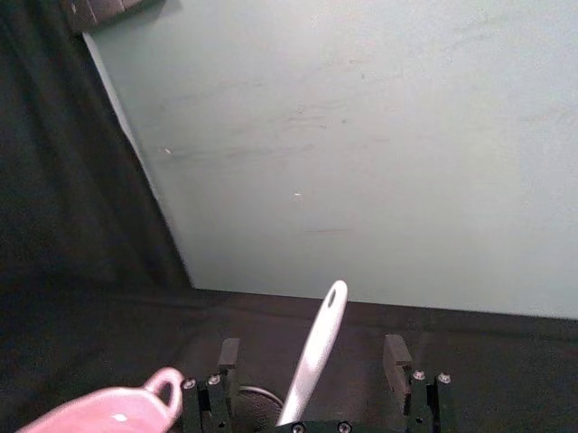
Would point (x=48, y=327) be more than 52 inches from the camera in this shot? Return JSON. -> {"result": false}
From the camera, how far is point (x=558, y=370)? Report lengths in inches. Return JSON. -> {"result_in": 12.0}
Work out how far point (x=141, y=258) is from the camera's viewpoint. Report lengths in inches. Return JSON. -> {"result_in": 37.4}
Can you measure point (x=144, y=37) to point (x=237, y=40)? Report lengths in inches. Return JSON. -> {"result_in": 9.1}
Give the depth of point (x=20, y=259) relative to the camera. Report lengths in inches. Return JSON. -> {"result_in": 31.6}
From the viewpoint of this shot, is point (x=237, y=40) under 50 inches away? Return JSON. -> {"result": true}
